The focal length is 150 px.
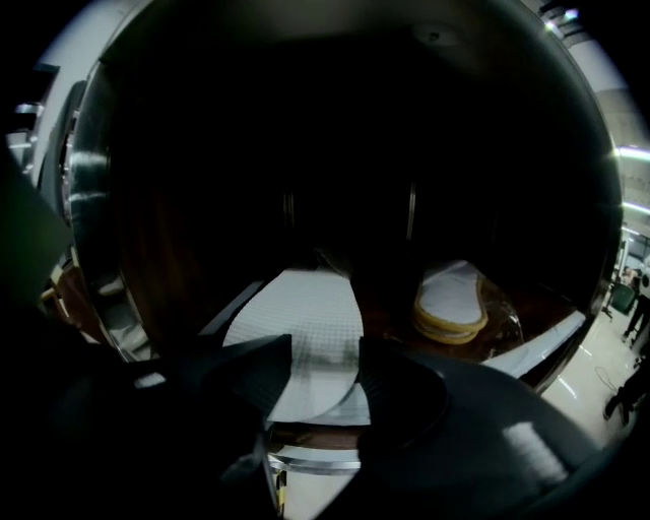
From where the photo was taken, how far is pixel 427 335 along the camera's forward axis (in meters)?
0.124

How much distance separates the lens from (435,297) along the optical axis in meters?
0.149

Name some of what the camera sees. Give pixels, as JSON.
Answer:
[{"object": "slipper", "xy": [296, 310]}]

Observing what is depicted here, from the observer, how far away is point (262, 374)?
6.2 cm

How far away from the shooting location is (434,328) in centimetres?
12.0

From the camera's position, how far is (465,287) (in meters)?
0.144

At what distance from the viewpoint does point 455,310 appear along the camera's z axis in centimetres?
12.1

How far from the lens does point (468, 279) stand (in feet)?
0.515

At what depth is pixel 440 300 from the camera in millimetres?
141
